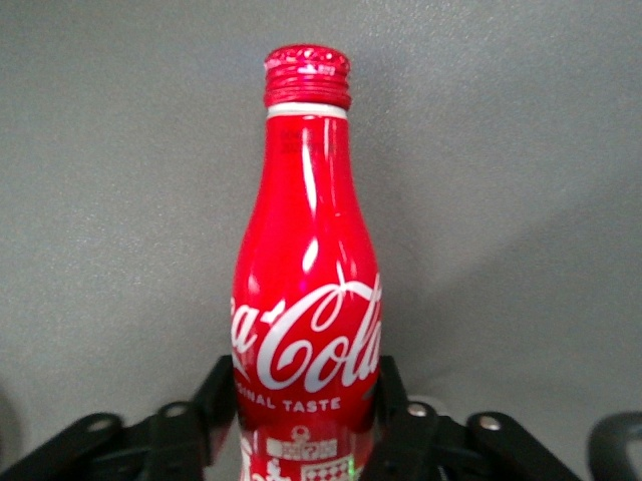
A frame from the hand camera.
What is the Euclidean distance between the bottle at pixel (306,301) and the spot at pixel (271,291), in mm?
11 millimeters.
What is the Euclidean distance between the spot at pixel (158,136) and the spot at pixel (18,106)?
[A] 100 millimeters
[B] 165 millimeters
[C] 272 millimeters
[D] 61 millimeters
[D] 61 millimeters
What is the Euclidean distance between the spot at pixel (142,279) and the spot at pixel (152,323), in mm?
20 millimeters.
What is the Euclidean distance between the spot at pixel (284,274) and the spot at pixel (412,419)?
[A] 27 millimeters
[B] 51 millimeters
[B] 51 millimeters
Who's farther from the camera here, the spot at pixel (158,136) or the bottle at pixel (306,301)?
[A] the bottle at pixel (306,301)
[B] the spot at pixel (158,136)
[B] the spot at pixel (158,136)
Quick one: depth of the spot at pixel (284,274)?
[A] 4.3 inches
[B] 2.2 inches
[A] 4.3 inches
